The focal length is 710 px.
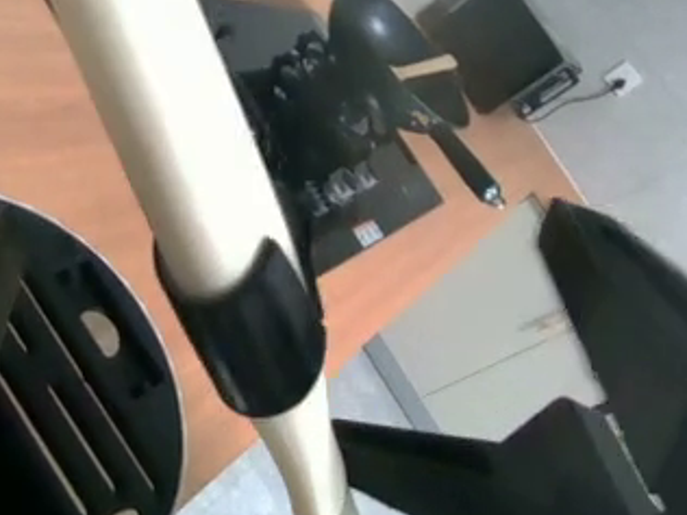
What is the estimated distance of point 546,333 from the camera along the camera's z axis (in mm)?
2094

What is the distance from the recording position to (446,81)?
1056 mm

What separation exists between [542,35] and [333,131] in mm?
964

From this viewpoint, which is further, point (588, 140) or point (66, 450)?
point (588, 140)

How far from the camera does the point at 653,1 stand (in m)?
1.928

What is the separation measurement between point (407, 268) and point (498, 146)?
0.737 metres

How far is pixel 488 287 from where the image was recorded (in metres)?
2.122

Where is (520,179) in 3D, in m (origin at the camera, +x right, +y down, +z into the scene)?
(0.400, -0.181, 1.715)

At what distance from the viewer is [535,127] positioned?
2076mm

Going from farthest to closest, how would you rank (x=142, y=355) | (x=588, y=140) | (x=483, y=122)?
(x=588, y=140)
(x=483, y=122)
(x=142, y=355)

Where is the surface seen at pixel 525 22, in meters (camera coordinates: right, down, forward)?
(0.402, -0.532, 1.671)

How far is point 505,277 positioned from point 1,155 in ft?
5.739

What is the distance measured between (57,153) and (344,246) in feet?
1.418

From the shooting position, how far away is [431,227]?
119.6 cm

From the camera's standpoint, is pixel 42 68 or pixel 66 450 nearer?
pixel 66 450

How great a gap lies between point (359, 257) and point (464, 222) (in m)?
0.429

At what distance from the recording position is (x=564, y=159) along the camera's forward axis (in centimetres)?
207.3

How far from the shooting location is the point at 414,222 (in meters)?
1.142

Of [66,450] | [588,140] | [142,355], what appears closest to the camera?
[66,450]

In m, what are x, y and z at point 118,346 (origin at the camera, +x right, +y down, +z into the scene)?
(-0.082, 0.032, 0.246)

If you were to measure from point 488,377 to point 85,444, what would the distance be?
2.062m

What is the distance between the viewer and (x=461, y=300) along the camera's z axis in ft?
7.072

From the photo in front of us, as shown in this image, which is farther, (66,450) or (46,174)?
(46,174)
